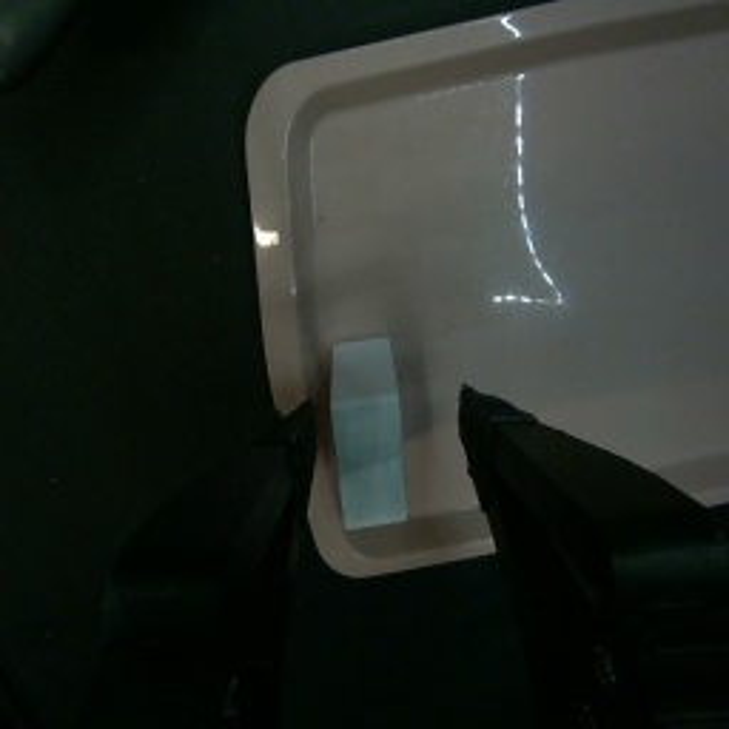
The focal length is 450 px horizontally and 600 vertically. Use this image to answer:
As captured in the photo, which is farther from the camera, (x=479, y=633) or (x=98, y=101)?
(x=479, y=633)

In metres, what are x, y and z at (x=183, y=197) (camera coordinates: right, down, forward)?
(-0.060, -0.041, 0.147)

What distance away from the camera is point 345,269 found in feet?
0.50

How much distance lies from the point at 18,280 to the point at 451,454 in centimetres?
15.8

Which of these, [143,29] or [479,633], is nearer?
[143,29]

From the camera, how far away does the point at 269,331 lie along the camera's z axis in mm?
151

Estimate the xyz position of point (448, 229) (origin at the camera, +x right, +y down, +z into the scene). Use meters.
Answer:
(0.028, -0.034, 0.152)

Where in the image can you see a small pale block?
[368,445]

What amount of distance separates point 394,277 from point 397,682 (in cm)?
13.3

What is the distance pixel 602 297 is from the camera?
16.2 centimetres

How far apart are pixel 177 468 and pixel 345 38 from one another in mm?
127

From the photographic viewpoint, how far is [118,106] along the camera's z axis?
0.456 feet

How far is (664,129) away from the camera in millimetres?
149

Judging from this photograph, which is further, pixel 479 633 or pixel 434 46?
pixel 479 633

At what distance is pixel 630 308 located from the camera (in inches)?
6.43

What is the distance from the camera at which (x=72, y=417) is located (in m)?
0.16

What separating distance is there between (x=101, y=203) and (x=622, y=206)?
0.18 meters

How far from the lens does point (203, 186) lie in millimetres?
146
